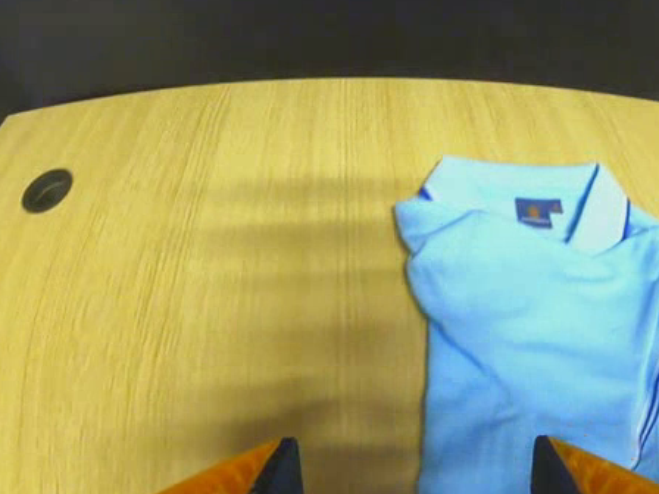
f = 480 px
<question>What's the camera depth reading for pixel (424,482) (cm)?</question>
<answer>23.6 cm.</answer>
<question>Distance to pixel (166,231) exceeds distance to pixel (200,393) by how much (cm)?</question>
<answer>8.5 cm.</answer>
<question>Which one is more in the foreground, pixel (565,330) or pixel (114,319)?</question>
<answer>Pixel (565,330).</answer>
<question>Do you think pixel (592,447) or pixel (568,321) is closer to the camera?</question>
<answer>Pixel (592,447).</answer>
